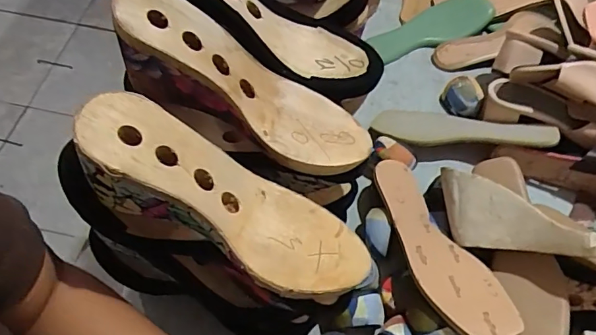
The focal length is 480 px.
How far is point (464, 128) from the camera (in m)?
0.67
